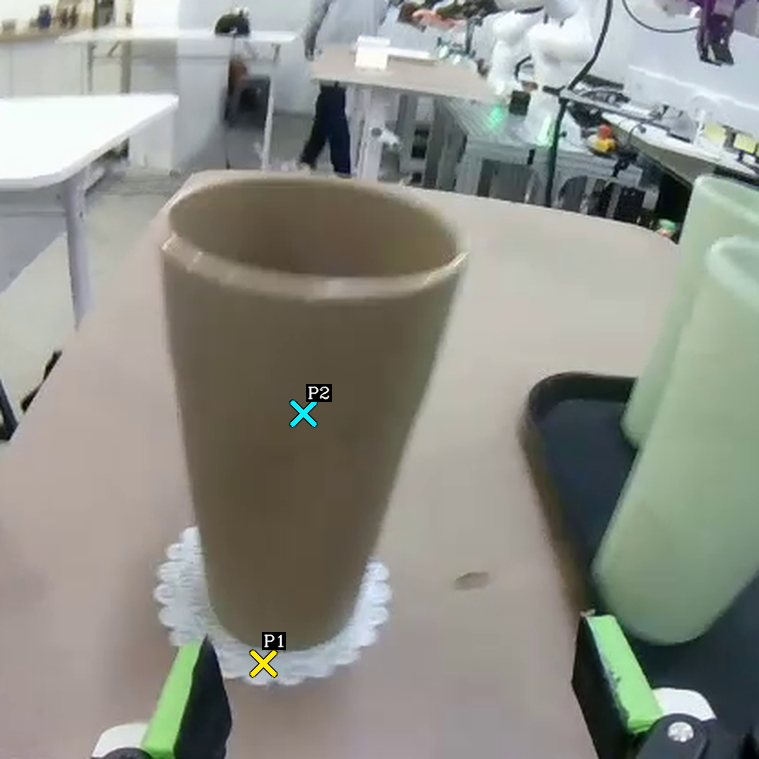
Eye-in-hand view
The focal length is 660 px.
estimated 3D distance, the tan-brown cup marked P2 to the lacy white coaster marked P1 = 12 centimeters
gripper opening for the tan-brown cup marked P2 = 7 centimeters
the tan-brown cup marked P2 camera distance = 17 centimeters
